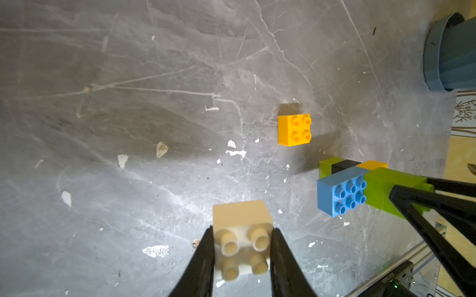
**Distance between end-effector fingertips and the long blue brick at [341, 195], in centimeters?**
Roughly 13.3 centimeters

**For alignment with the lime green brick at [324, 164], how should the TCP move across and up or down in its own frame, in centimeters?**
11.6 centimeters right / 3.5 centimeters down

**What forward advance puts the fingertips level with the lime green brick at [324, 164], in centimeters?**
Roughly 12.7 centimeters

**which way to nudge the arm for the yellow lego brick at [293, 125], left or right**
Right

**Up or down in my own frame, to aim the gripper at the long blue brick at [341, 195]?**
Down

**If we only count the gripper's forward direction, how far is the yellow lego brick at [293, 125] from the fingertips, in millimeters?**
Roughly 102 millimeters

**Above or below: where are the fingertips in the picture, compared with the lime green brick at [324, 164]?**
Below

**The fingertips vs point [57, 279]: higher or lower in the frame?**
Higher

